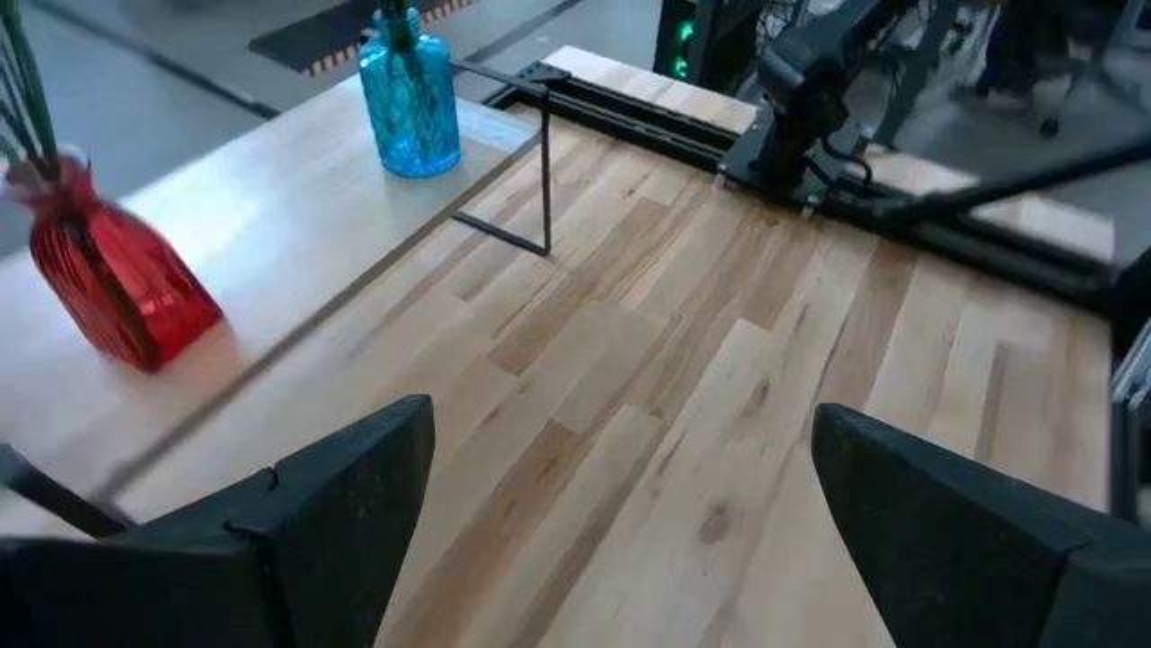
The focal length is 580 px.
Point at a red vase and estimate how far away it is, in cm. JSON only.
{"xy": [141, 306], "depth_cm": 30.2}
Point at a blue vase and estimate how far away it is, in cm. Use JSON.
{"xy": [405, 60], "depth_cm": 39.1}
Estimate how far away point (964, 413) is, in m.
0.502
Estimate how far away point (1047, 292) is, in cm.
59.6
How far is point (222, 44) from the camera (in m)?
2.693
